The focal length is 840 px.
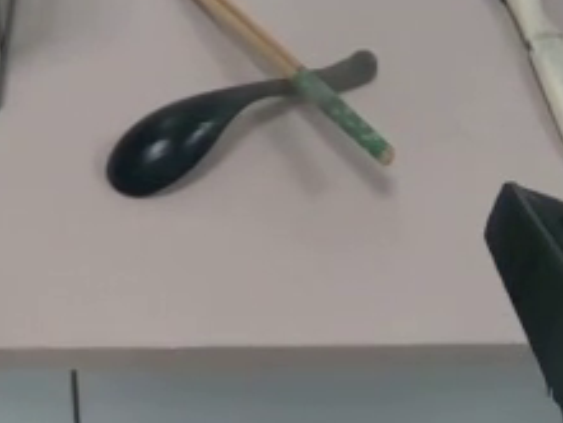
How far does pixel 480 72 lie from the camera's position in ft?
1.622

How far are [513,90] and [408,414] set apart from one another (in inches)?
7.30

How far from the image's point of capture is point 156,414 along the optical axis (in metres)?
0.394

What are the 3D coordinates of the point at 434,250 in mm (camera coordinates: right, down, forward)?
(66, 19, 394)

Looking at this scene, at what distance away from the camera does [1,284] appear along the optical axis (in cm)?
33.7

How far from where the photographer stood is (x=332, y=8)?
1.698ft

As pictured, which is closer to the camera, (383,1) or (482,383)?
(482,383)

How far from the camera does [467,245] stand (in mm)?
399

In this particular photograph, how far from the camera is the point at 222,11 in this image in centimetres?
47.7

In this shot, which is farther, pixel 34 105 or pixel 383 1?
pixel 383 1

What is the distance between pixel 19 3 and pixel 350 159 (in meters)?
0.212

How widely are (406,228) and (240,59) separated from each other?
13.7 centimetres

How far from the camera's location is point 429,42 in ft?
1.670

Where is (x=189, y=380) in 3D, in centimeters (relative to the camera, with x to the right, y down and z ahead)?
(-4.2, 7.6, 37.1)

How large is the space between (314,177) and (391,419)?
0.130m

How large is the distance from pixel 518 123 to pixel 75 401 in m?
0.270

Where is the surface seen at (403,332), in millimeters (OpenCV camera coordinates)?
(48, 51, 358)

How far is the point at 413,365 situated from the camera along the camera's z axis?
0.362 m

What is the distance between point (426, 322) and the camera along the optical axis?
364mm

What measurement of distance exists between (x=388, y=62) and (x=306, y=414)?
0.201 metres
